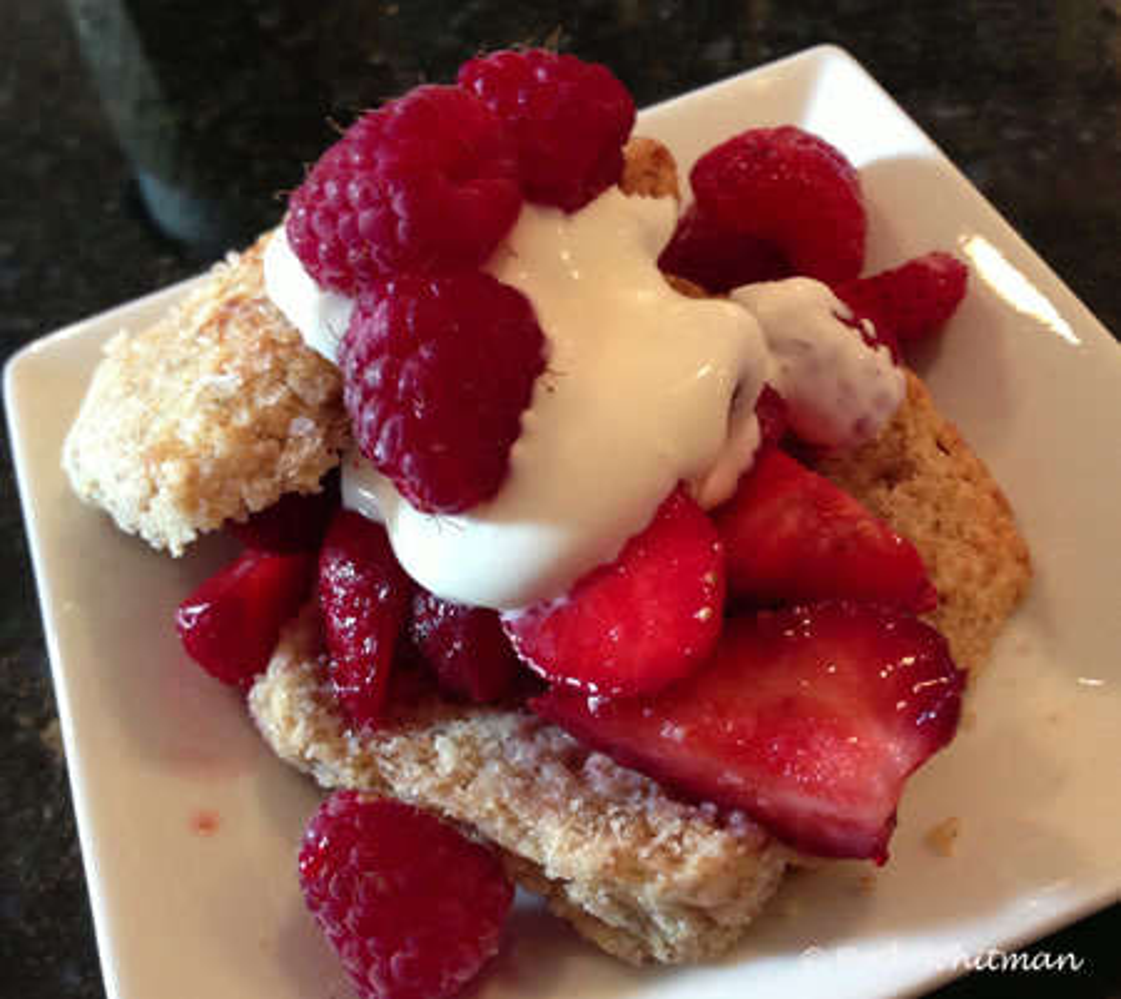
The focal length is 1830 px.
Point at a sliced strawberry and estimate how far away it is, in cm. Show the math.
Pixel: (790, 721)
Endpoints: (541, 716), (960, 706)
Apparent size = √((960 − 541)² + (716 − 706)²) = 419 px
True size ≈ 3.8 cm
Depth = focal length × true size ÷ apparent size = 1830 × 3.8 ÷ 419 = 16.6 cm
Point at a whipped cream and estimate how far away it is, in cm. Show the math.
Pixel: (614, 397)
Endpoints: (345, 477), (848, 327)
Apparent size = √((848 − 345)² + (477 − 327)²) = 525 px
True size ≈ 5.0 cm
Depth = focal length × true size ÷ apparent size = 1830 × 5.0 ÷ 525 = 17.4 cm
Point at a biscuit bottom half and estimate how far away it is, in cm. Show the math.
Pixel: (601, 803)
Endpoints: (325, 781), (1020, 549)
Apparent size = √((1020 − 325)² + (781 − 549)²) = 733 px
True size ≈ 7.2 cm
Depth = focal length × true size ÷ apparent size = 1830 × 7.2 ÷ 733 = 18.0 cm
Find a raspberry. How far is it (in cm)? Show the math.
Pixel: (439, 382)
Endpoints: (437, 511), (444, 275)
Apparent size = √((444 − 437)² + (511 − 275)²) = 236 px
True size ≈ 2.1 cm
Depth = focal length × true size ÷ apparent size = 1830 × 2.1 ÷ 236 = 16.3 cm
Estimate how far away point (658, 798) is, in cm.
17.4
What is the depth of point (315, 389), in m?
0.18
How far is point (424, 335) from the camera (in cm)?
16.3
